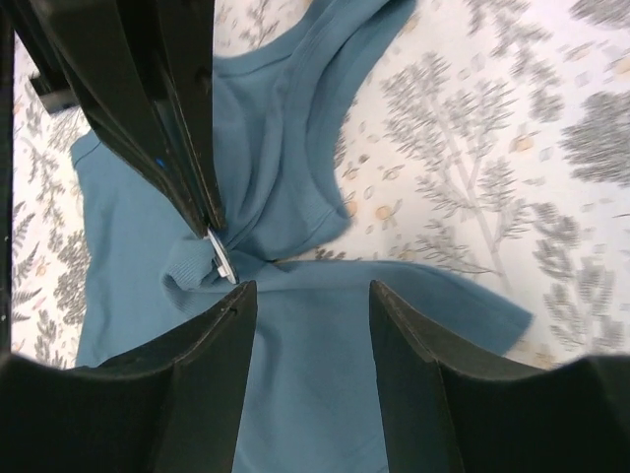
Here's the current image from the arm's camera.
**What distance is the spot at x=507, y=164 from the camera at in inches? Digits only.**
9.5

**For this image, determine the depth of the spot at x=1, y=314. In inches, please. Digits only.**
14.0

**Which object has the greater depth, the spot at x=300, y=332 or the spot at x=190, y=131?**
spot at x=300, y=332

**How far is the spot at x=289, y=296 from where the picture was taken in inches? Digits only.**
10.4

